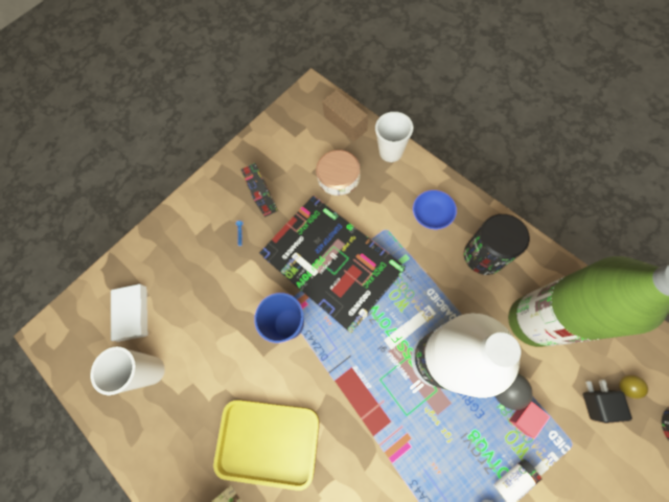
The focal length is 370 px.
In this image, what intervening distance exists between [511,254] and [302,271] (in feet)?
1.120

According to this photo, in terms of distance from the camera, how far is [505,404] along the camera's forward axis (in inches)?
22.11

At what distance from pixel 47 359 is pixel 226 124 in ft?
3.742

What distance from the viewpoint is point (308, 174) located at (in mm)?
754

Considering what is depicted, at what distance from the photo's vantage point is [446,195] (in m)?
0.694

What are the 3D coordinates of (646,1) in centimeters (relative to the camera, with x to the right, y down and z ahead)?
(133.0, -106.2, 158.4)

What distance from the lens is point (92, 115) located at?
1626mm

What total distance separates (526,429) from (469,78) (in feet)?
4.617

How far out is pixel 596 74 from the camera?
1.492m

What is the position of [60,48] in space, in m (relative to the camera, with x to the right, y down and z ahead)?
(-1.303, -0.960, 1.765)

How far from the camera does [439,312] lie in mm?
650

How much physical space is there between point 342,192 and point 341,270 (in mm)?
160

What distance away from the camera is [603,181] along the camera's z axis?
1352mm

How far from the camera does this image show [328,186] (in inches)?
27.80

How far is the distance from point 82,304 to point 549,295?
79.6 cm

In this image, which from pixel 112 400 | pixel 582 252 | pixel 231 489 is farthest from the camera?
pixel 582 252

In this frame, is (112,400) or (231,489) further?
(112,400)

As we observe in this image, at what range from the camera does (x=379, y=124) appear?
697mm

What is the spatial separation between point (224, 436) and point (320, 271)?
313 millimetres

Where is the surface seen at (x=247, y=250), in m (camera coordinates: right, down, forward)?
(-0.168, -0.001, 0.714)

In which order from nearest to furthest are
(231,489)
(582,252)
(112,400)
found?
(231,489), (112,400), (582,252)

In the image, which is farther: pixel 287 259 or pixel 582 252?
pixel 582 252

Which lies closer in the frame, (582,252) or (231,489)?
(231,489)
